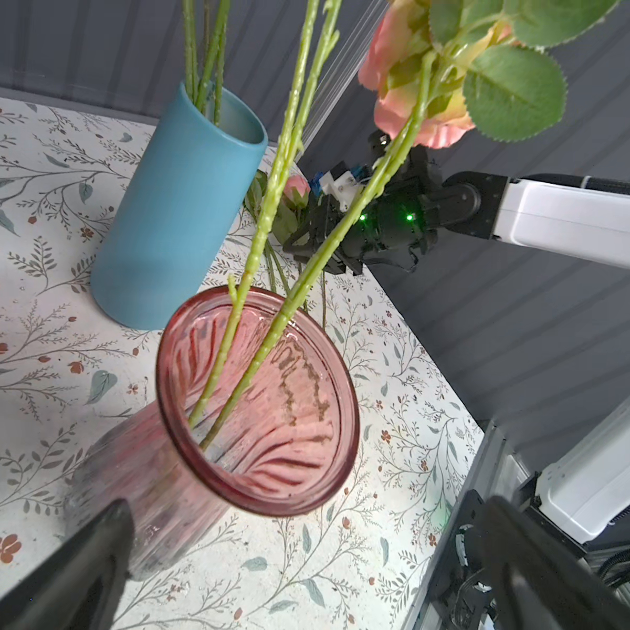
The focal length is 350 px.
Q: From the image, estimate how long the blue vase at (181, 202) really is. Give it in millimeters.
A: It's 221 mm long.
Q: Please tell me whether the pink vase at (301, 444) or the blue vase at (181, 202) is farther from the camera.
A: The blue vase sits farther back.
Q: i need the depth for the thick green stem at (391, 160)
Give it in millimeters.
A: About 158 mm.
